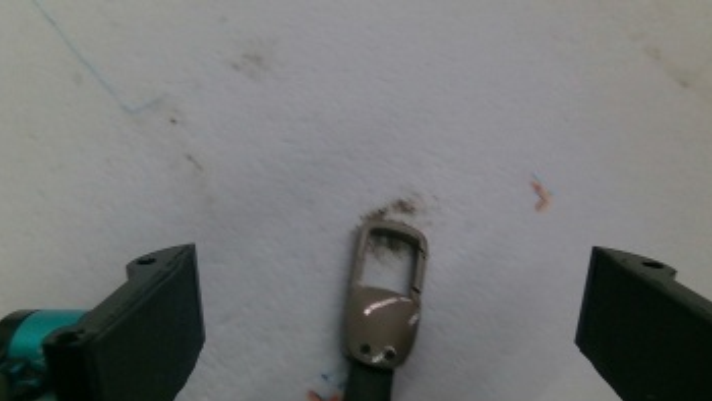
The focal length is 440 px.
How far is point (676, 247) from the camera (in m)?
0.155
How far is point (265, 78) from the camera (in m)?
0.148
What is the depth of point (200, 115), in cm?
14.0
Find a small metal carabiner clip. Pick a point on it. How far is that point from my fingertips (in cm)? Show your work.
Where the fingertips would meet: pixel (383, 273), depth: about 11.4 cm
Small metal carabiner clip: pixel (383, 310), depth: about 12.3 cm
Ahead = object depth - fingertip depth = 12.3 - 11.4 = 0.9 cm
Right of the fingertips: about 0.1 cm
Down from the fingertips: about 1.1 cm
Total distance = sqrt(ahead^2 + right^2 + down^2) = sqrt(0.9^2 + 0.1^2 + 1.1^2) = 1.4 cm
